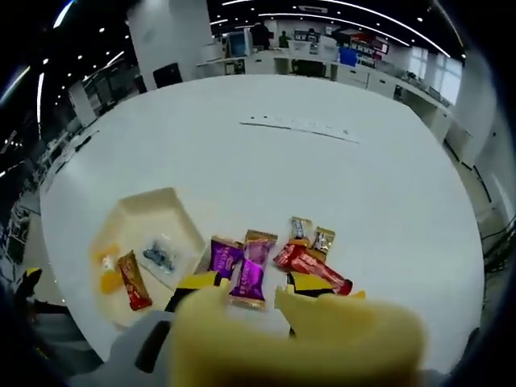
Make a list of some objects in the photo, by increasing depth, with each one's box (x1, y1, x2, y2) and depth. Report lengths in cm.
- red brown snack packet: [118, 251, 152, 311]; 14.3 cm
- purple candy bar: [231, 239, 274, 304]; 15.5 cm
- red candy bar: [290, 252, 352, 296]; 16.9 cm
- purple candy bar: [210, 237, 243, 279]; 17.8 cm
- red brown snack packet: [273, 217, 312, 270]; 18.8 cm
- beige hexagonal tray: [89, 188, 209, 327]; 22.9 cm
- black monitor: [153, 63, 183, 89]; 181.6 cm

